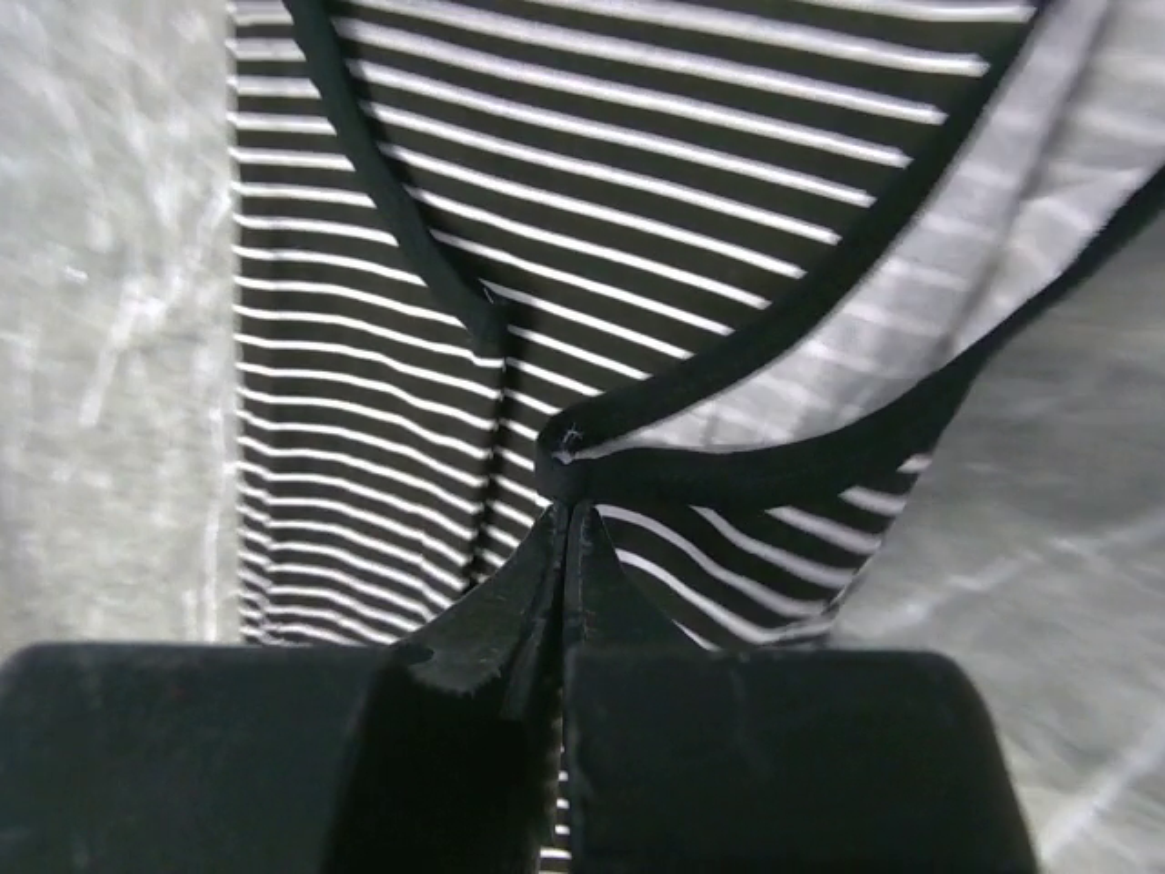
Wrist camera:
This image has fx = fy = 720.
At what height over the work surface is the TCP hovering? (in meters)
0.055 meters
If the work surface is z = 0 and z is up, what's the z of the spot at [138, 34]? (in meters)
0.000 meters
